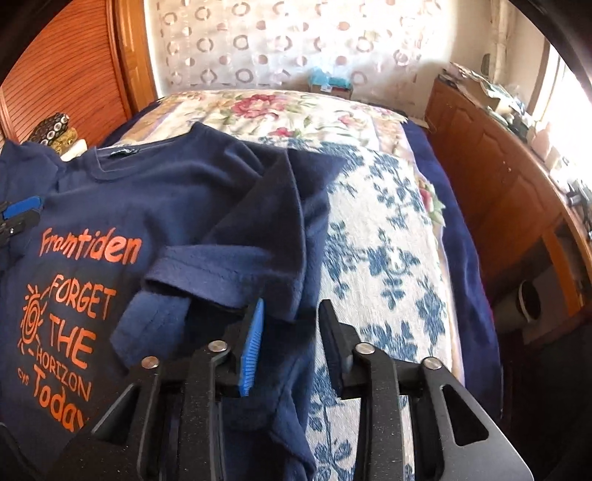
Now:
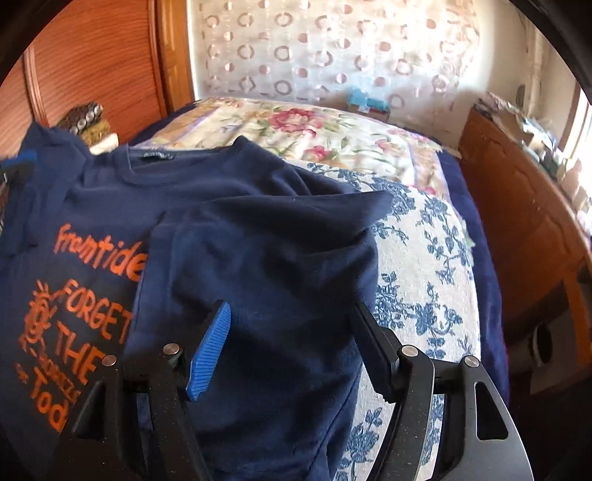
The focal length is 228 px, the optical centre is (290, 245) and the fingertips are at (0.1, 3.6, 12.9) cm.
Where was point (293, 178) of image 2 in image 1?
[244, 152]
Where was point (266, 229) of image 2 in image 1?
[226, 200]
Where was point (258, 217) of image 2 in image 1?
[217, 190]
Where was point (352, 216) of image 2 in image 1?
[298, 176]
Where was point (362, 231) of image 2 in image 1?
[310, 189]
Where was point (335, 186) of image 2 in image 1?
[282, 153]
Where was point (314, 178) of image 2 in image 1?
[263, 149]
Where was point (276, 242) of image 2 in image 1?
[235, 210]
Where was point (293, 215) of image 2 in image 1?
[246, 184]
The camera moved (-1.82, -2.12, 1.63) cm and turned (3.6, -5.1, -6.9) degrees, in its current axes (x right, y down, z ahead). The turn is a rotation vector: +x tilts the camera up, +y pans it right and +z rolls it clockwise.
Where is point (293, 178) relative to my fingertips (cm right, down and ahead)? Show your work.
Match in image 1: (244, 152)
Lens distortion: too large to triangulate
Depth ≈ 18.8 cm
Right of the camera = (x - centre x) * depth / focal length = (293 - 290) * 18.8 / 228 = 0.2 cm
Down from the camera = (y - centre y) * depth / focal length = (178 - 245) * 18.8 / 228 = -5.5 cm
Offset = (right, down, depth) - fingertips = (0.2, -5.5, 18.8) - (0.1, 3.6, 12.9) = (0.1, -9.1, 5.9) cm
Between the fingers? no
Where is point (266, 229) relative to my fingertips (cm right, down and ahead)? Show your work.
Match in image 1: (226, 200)
Lens distortion: too large to triangulate
Depth ≈ 15.3 cm
Right of the camera = (x - centre x) * depth / focal length = (266 - 290) * 15.3 / 228 = -1.6 cm
Down from the camera = (y - centre y) * depth / focal length = (229 - 245) * 15.3 / 228 = -1.1 cm
Offset = (right, down, depth) - fingertips = (-1.6, -1.1, 15.3) - (0.1, 3.6, 12.9) = (-1.7, -4.7, 2.4) cm
Between the fingers? no
